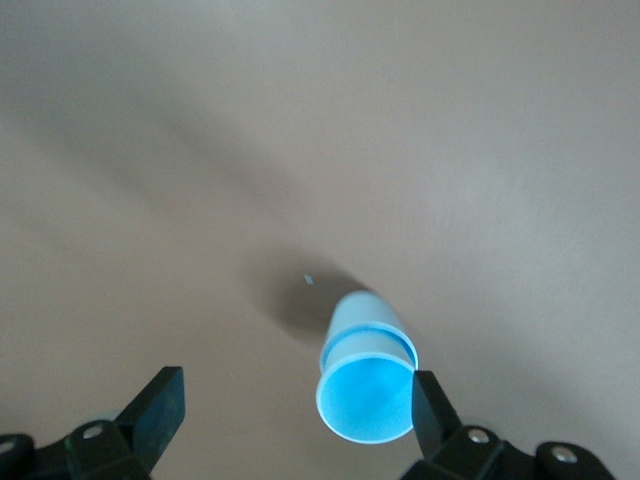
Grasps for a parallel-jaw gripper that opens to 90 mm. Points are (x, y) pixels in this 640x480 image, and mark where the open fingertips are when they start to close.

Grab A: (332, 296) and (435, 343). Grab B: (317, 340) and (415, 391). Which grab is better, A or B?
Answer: B

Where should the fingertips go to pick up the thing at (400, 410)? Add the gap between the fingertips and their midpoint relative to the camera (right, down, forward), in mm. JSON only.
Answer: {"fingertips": [[314, 344], [414, 389]], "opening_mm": 86, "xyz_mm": [32, 94, 295]}

